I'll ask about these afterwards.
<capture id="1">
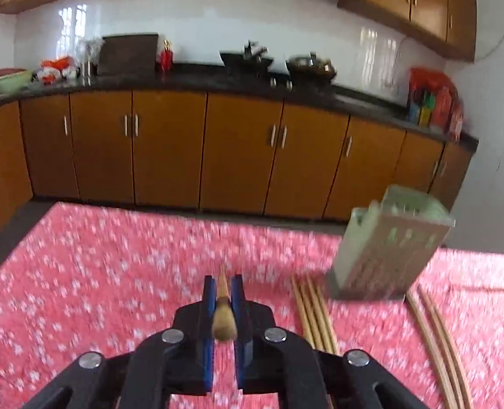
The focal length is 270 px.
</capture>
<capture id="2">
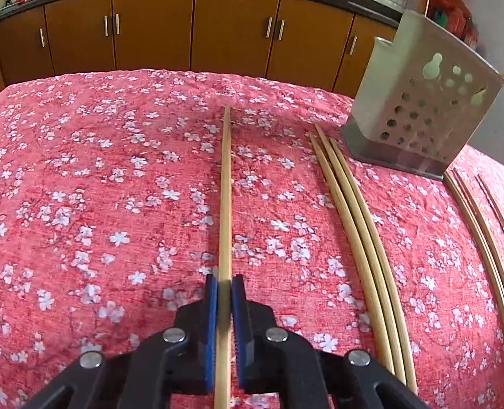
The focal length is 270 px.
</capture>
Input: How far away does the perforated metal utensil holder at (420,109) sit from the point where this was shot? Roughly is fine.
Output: 0.2 meters
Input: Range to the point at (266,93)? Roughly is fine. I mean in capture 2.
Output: 0.3 meters
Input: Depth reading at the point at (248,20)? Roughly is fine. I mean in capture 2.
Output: 1.0 meters
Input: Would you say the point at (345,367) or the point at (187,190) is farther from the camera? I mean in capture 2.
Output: the point at (187,190)
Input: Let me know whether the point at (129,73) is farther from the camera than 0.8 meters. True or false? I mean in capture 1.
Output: true
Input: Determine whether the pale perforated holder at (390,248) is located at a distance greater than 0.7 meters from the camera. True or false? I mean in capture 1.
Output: false
